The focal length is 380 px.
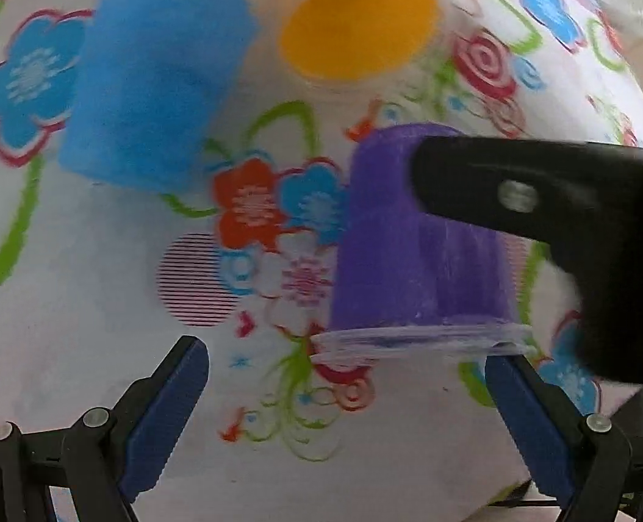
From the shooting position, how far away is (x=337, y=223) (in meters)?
0.16

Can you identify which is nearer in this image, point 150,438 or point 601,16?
point 150,438

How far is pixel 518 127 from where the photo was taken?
0.626ft

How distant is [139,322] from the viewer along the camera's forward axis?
139mm

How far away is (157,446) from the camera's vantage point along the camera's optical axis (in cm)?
7.9

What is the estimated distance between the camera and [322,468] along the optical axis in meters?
0.15

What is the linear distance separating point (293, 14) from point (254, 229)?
8.7 cm

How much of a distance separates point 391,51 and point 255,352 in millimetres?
148

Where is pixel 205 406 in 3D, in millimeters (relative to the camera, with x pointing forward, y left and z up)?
(142, 48, -60)

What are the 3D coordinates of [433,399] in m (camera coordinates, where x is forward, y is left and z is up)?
(0.163, -0.052, -0.066)

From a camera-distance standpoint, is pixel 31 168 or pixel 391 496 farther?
pixel 391 496

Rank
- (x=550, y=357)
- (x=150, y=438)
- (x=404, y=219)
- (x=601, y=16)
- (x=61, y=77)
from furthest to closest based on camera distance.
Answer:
(x=601, y=16), (x=550, y=357), (x=61, y=77), (x=404, y=219), (x=150, y=438)

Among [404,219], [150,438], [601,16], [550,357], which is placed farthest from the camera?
[601,16]

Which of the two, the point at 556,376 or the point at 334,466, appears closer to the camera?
the point at 334,466

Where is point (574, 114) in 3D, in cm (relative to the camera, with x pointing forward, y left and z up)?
(20.7, -17.9, 10.2)

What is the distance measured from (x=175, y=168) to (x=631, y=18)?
0.78 m

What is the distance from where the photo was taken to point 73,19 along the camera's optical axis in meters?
0.14

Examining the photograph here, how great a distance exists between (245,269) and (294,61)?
93 mm

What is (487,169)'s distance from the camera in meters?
0.06

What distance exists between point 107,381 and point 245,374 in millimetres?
61

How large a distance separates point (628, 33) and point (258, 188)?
787 mm

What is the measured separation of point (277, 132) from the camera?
159 millimetres

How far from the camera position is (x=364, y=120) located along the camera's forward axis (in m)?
0.17
